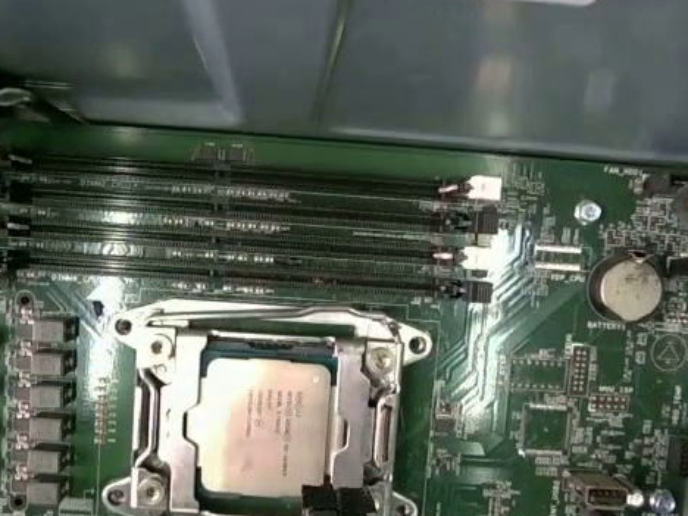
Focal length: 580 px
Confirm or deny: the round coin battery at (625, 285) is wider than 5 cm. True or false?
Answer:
false
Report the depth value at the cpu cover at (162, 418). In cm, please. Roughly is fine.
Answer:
about 18 cm
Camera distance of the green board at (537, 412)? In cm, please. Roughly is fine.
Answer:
about 19 cm
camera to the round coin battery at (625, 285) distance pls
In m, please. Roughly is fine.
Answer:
about 0.18 m
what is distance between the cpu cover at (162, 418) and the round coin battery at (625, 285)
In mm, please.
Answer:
about 152 mm
